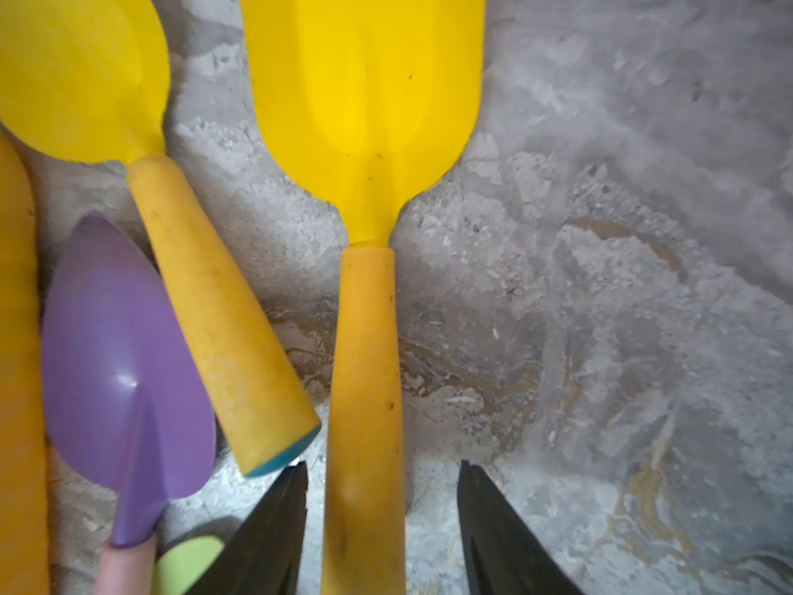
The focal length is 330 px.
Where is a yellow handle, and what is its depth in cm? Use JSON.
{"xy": [363, 548], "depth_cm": 8.8}
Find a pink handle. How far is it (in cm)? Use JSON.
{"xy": [125, 573], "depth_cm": 12.2}
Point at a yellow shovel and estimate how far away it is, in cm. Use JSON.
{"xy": [366, 71], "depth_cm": 10.6}
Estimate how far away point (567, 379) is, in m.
0.111
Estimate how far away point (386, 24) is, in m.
0.103
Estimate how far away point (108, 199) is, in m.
0.130
